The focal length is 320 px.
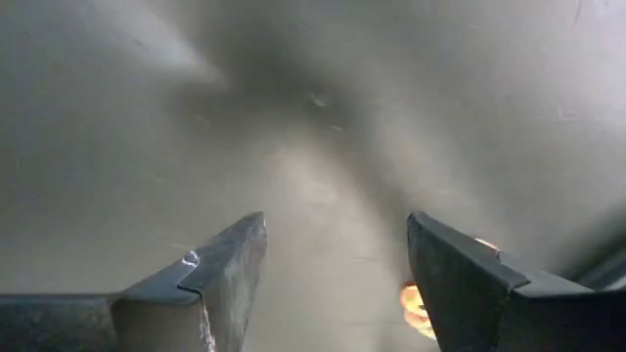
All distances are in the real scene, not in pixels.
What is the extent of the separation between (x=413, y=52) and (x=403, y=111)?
0.104ft

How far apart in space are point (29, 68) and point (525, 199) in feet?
0.954

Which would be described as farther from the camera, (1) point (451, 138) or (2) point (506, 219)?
(2) point (506, 219)

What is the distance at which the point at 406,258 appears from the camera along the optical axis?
0.707ft

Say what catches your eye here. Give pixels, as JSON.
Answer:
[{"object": "orange band", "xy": [416, 303]}]

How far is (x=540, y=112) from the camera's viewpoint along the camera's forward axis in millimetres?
189

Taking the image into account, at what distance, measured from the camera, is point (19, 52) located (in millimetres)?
148

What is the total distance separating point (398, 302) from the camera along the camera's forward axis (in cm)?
22.8

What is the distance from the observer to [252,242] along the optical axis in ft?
0.288

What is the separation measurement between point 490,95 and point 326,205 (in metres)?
0.115

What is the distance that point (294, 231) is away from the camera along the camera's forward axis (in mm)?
199

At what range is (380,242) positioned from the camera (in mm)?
208

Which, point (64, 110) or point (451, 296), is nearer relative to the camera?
point (451, 296)

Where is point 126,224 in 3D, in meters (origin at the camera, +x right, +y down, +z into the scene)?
(-0.109, 0.029, 0.185)

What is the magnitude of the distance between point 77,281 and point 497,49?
281 mm

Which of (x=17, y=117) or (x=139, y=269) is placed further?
(x=139, y=269)

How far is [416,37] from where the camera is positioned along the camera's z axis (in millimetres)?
166

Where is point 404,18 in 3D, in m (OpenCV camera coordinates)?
(0.047, -0.081, 0.162)
